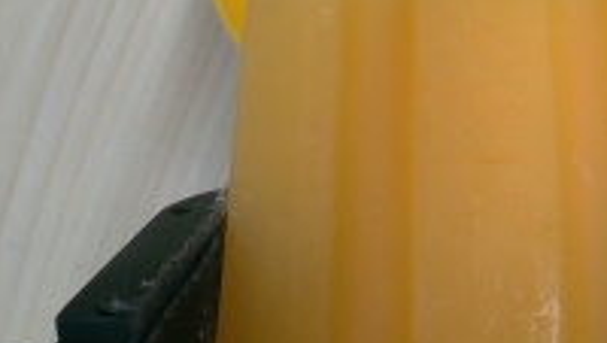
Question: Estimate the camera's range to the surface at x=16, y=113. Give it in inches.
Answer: 9.5

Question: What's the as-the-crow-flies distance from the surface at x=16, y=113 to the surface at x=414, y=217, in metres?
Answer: 0.195

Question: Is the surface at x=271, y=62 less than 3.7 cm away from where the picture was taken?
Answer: no

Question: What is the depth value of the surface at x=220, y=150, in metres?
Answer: 0.218

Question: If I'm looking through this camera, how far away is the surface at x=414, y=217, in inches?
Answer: 3.1

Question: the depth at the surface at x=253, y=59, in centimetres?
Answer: 9.0

